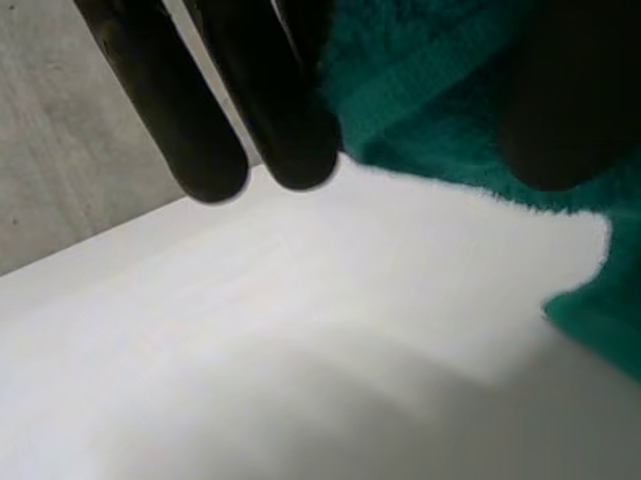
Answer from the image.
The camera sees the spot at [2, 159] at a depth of 554 mm.
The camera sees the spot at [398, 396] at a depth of 209 mm.
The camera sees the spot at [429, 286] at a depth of 264 mm.
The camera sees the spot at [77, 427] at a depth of 256 mm.
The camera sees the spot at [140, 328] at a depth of 327 mm.
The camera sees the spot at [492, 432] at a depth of 188 mm.
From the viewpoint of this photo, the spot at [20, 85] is 551 mm away.
